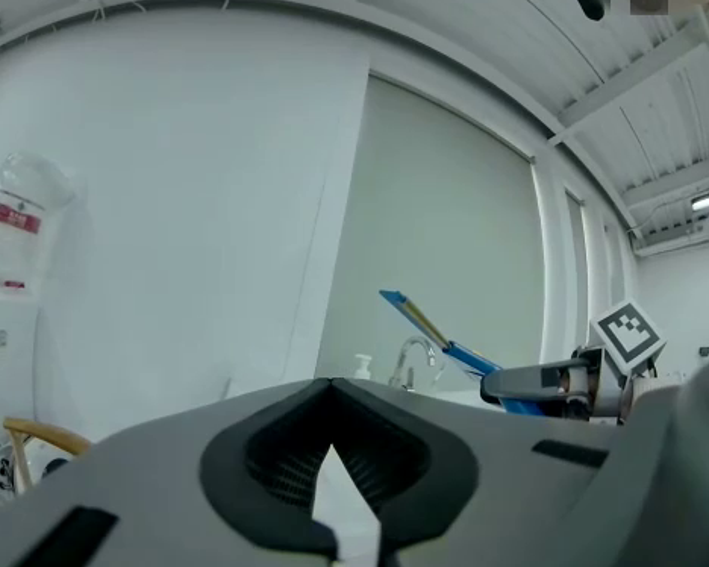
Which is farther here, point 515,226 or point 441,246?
point 515,226

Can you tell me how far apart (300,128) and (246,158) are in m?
0.251

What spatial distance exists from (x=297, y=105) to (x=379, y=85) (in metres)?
0.675

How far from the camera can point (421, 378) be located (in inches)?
38.92

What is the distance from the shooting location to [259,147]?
697 millimetres

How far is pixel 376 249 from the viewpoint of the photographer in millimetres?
975

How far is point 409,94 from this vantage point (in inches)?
45.59

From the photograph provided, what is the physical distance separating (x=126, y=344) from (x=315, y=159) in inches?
35.88

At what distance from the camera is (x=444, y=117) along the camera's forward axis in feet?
4.034

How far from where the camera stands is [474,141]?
129.6 cm

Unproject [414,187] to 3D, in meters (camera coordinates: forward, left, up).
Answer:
(1.075, -0.305, 0.474)

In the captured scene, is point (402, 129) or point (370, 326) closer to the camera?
point (370, 326)

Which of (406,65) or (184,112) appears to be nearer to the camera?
(184,112)

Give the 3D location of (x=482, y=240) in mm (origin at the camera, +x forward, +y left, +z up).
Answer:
(1202, -720, 233)

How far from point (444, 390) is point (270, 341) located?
2.759 ft

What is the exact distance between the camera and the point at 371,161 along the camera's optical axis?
1011mm

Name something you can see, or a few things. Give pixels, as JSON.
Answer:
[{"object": "squeegee", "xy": [435, 332]}]

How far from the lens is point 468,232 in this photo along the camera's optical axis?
1.169m
